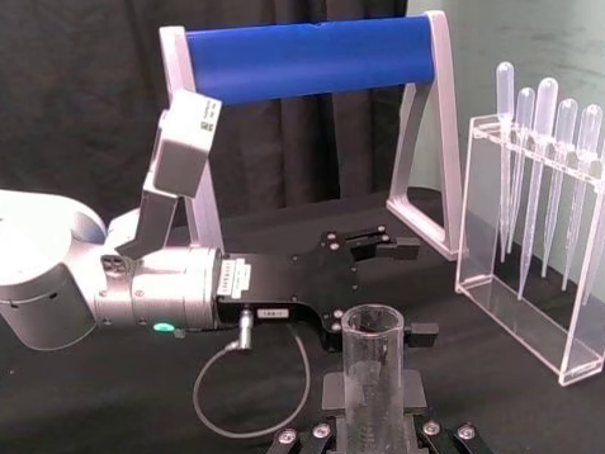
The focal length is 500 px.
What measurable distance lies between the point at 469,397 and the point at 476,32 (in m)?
0.863

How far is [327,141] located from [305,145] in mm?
49

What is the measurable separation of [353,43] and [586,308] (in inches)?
12.78

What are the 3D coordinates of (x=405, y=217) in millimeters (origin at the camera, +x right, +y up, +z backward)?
(139, 13, -667)

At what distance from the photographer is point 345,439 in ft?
0.485

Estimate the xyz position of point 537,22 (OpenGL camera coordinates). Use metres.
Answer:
(0.418, 0.366, -0.845)

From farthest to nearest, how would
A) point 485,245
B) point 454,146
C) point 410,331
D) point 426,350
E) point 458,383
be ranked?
point 454,146 → point 485,245 → point 426,350 → point 458,383 → point 410,331

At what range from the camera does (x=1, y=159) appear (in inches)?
45.65

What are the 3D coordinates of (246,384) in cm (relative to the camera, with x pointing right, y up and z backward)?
(-4.6, -13.3, -43.1)

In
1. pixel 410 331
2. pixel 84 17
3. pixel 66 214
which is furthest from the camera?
pixel 84 17

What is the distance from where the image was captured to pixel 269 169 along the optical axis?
1.104 m

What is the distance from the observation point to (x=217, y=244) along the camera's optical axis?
1.598 ft

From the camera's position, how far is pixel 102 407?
1.388ft

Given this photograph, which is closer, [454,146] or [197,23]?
[454,146]

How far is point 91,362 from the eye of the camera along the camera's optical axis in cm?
47.4

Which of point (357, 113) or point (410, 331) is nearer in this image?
point (410, 331)

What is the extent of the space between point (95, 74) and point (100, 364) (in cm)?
81.2

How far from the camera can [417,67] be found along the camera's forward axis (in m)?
0.523

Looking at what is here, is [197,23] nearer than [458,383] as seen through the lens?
No

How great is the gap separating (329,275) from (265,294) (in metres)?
0.045

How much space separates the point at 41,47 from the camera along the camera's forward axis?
3.488 feet

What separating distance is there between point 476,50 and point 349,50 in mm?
658

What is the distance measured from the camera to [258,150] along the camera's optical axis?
1097 mm
